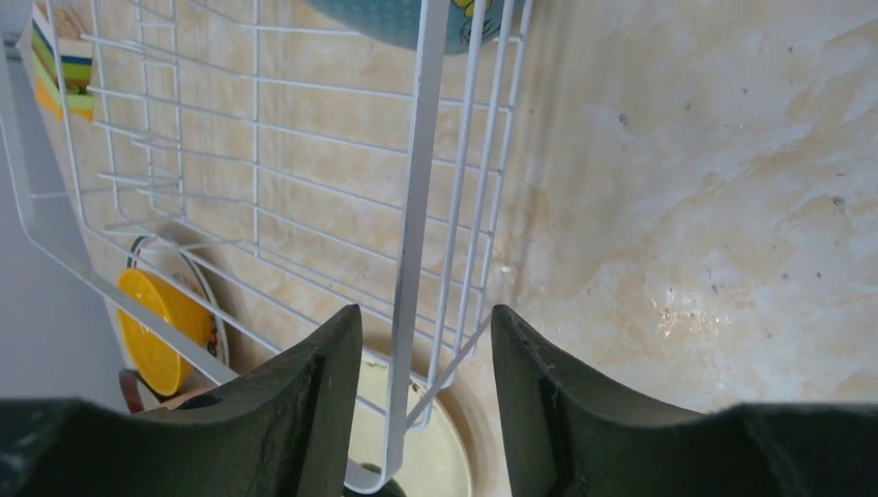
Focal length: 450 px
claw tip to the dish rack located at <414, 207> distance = 4.0 centimeters.
